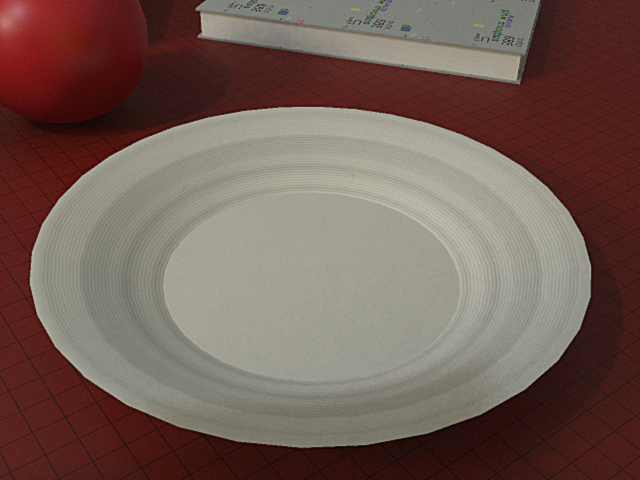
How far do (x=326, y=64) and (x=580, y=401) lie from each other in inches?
9.28

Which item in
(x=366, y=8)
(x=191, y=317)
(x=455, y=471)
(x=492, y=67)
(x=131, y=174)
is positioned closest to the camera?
(x=455, y=471)

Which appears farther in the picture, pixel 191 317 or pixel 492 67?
pixel 492 67

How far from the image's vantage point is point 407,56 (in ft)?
1.315

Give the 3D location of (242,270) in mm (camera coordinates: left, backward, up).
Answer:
(25, -262, -10)

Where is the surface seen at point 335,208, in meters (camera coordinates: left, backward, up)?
(-0.006, -0.293, 0.012)

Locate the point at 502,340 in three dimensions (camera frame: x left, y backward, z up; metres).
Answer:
(-0.051, -0.224, -0.028)

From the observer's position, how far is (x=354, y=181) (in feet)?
0.991

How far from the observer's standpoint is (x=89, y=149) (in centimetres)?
33.2

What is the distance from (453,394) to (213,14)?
284 millimetres

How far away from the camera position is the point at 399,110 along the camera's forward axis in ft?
1.198

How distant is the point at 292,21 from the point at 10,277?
0.687 feet

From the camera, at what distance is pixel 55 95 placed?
316mm

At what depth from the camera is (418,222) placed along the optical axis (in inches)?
11.27

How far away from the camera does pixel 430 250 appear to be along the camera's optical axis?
0.895 feet

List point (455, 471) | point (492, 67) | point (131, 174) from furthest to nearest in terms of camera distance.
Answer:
point (492, 67) > point (131, 174) > point (455, 471)

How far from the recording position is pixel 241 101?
370mm

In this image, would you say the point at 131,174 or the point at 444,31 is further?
the point at 444,31

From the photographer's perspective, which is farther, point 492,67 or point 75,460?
point 492,67

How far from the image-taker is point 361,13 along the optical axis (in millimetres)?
418

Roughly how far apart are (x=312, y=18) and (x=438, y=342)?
0.231 m

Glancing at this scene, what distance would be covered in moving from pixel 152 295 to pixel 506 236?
117mm

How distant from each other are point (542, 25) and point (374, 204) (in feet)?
0.716
